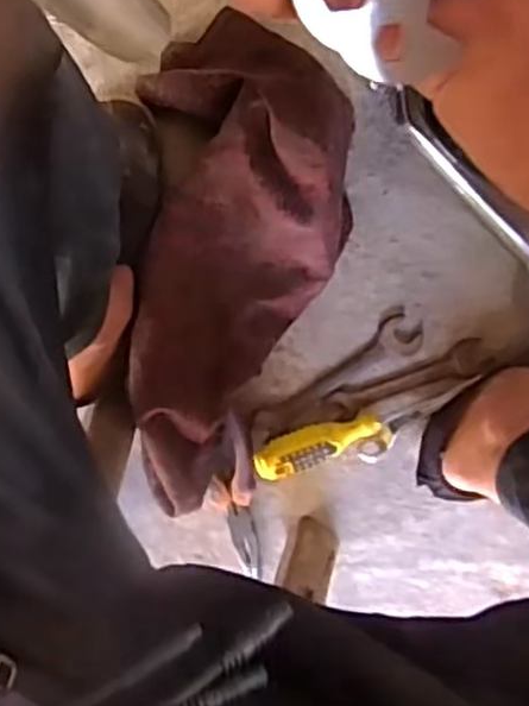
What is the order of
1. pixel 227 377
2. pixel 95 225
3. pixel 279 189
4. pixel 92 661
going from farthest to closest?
1. pixel 227 377
2. pixel 279 189
3. pixel 95 225
4. pixel 92 661

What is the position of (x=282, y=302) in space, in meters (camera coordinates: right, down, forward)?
(0.012, -0.044, 0.674)

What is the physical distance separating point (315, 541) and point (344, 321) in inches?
7.25

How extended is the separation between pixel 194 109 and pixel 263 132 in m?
0.072

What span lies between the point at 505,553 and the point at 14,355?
53.2 centimetres

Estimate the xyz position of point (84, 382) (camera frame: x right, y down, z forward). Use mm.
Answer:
(-141, 21, 636)

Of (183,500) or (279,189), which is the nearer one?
(279,189)

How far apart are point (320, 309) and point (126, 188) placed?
201 millimetres

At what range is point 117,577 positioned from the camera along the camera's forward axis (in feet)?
1.237

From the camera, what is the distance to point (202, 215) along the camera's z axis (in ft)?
2.141

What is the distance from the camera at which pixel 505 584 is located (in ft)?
2.505

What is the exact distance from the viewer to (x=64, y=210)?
49.8 cm

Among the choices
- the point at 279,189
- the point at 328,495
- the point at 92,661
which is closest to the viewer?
the point at 92,661

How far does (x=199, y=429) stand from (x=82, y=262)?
0.187m

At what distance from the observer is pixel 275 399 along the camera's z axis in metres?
0.731

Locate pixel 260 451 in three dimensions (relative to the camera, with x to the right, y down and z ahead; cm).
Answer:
(-0.6, 8.0, 72.8)

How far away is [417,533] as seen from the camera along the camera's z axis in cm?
76.3

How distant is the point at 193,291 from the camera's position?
65.7 centimetres

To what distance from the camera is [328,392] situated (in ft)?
2.393

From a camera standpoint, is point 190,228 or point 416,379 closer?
point 190,228

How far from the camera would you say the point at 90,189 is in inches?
21.03

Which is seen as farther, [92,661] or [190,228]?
[190,228]

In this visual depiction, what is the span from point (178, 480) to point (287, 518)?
0.397 ft
